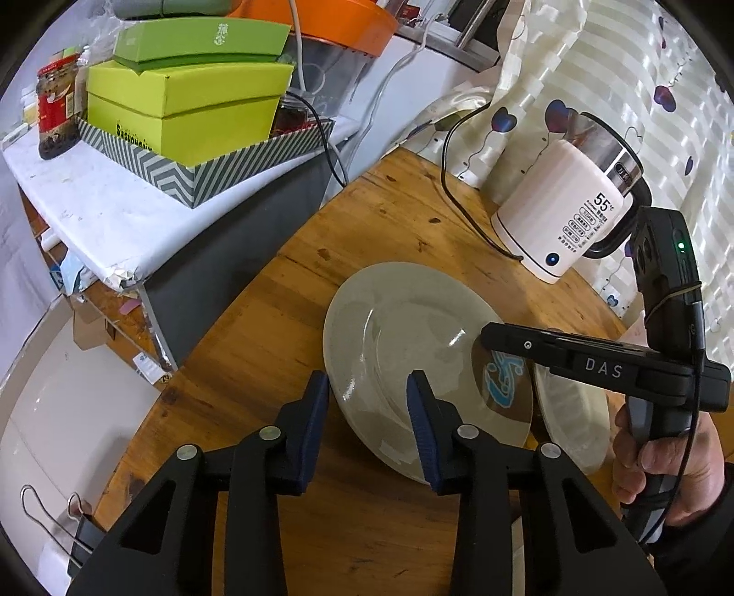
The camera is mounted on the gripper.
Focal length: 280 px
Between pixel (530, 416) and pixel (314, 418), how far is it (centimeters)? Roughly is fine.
My estimate is 15 cm.
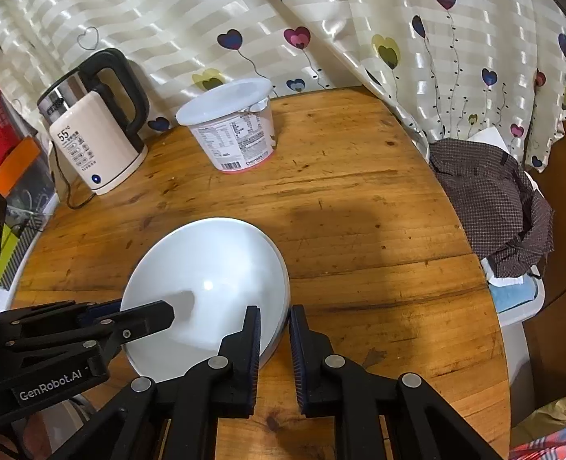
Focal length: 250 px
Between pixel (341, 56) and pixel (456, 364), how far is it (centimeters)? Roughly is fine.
My estimate is 41 cm.
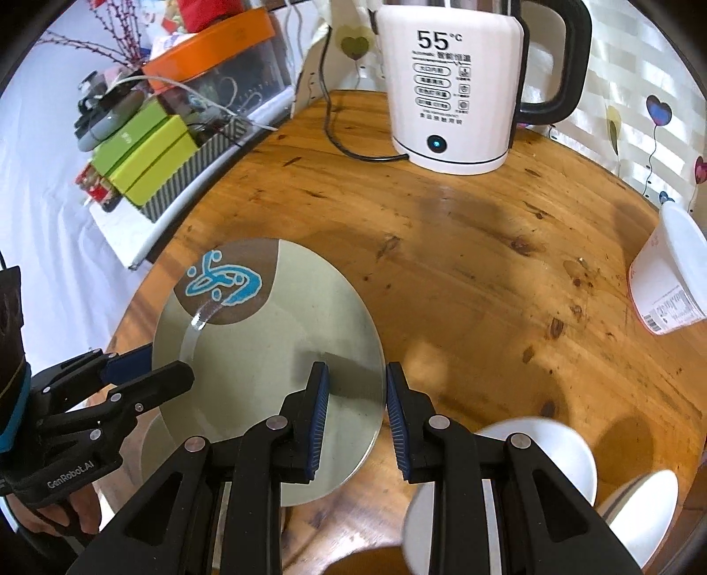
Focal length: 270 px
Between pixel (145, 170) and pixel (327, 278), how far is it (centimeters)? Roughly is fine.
My estimate is 41 cm.
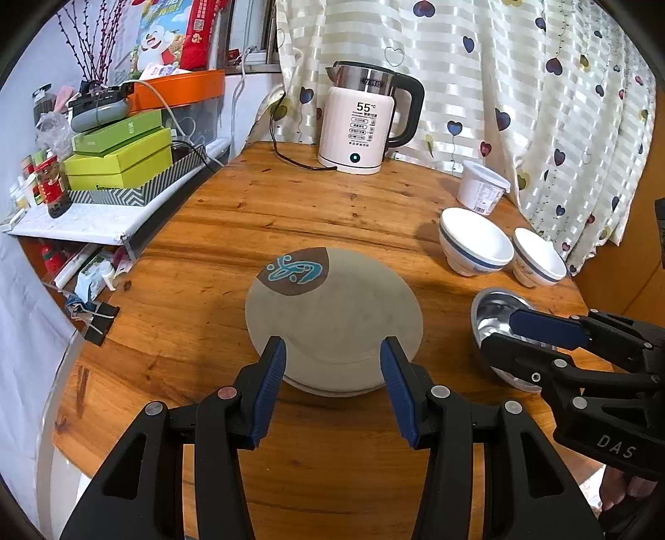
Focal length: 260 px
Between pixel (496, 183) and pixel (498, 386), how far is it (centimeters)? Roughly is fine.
My estimate is 39 cm.
